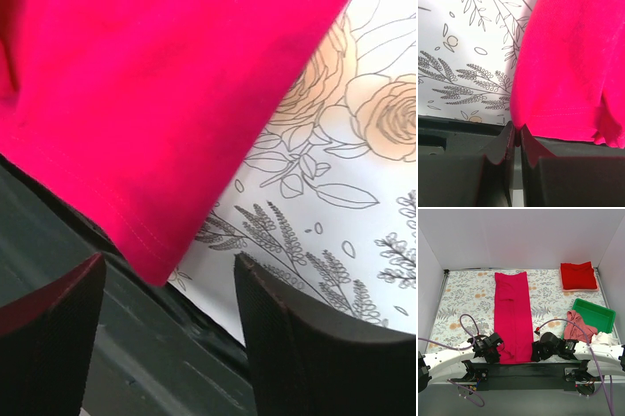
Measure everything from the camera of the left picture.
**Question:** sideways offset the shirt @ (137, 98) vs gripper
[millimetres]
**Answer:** The lateral move that lines the hand up with the shirt @ (137, 98) is 13 millimeters to the left.

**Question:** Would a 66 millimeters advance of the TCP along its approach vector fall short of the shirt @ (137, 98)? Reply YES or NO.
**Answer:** NO

